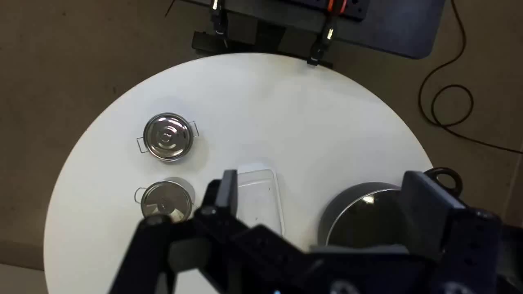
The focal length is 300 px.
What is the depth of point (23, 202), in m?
1.497
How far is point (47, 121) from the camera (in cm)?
145.8
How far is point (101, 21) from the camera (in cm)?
141.1
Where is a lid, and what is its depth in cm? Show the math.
Location: (168, 133)
Edge pixels: (150, 119), (185, 153)
Apparent size = √((185 − 150)² + (153 − 119)²) = 49 px
Real size ≈ 10.2 cm
Depth = focal length × real size / apparent size = 300 × 10.2 / 49 = 62.4 cm
